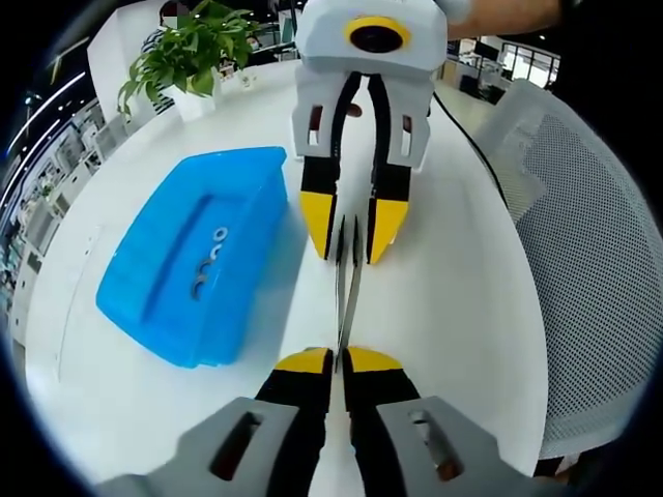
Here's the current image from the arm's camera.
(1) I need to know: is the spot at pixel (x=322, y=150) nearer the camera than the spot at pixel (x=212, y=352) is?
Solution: no
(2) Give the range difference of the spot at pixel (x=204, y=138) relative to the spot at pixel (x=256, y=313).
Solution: The depth offset of the spot at pixel (x=204, y=138) relative to the spot at pixel (x=256, y=313) is 18.2 centimetres.
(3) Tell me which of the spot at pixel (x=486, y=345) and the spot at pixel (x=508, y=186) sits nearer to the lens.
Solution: Depth-wise, of the spot at pixel (x=486, y=345) and the spot at pixel (x=508, y=186), the nearer is the spot at pixel (x=486, y=345).
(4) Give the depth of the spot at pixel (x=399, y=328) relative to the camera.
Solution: From the viewpoint of this photo, the spot at pixel (x=399, y=328) is 12.9 centimetres away.
